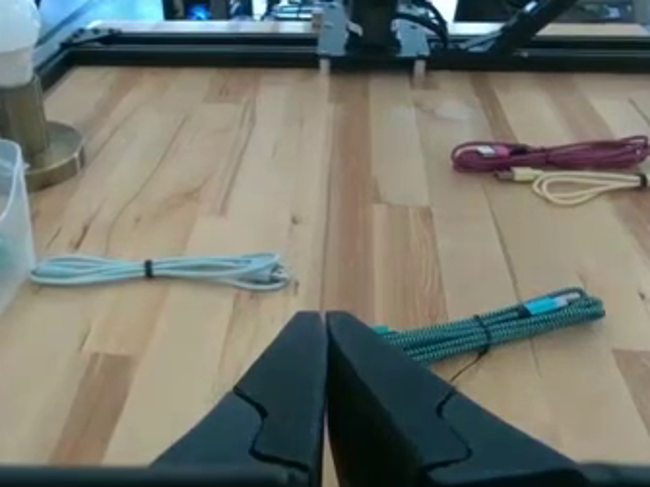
depth to the white bulb located at (2,57):
456 millimeters
the point at (163,251) z distance from camera:
434 millimeters
depth of the point at (557,99):
662 millimeters
real distance the white bulb located at (2,57) to the point at (557,99):
524 millimeters
